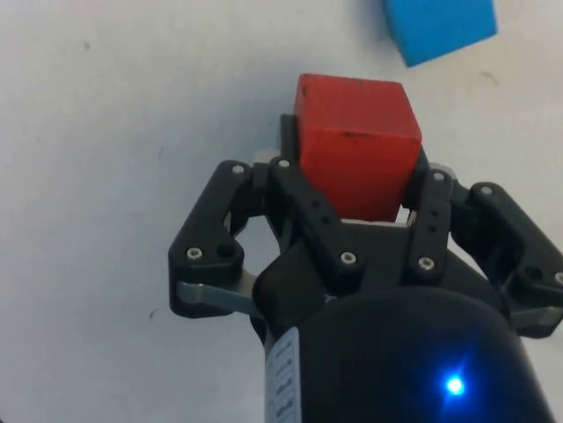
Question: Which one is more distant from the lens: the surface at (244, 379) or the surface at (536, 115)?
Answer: the surface at (244, 379)

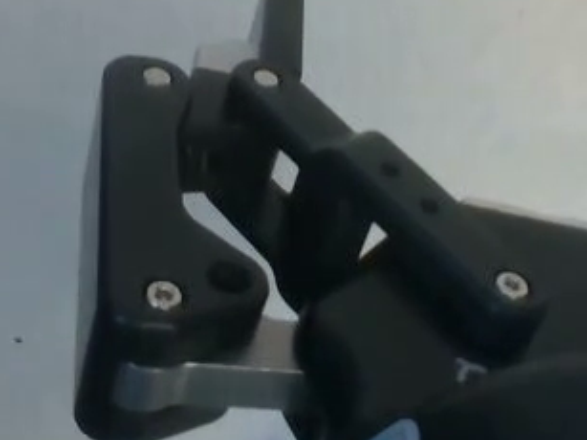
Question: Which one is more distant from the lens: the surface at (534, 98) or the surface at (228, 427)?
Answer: the surface at (228, 427)

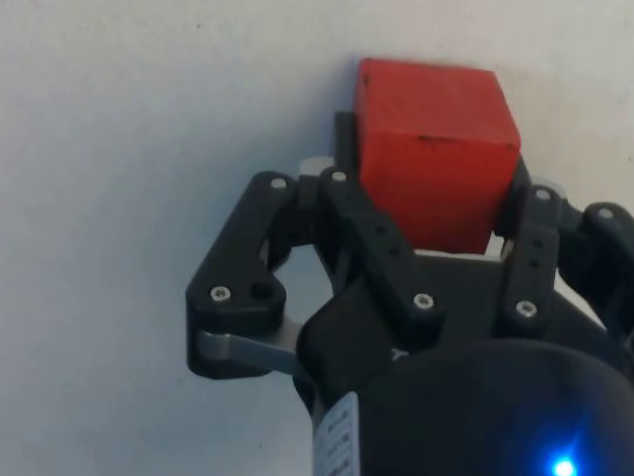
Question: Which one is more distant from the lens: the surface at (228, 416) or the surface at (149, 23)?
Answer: the surface at (228, 416)

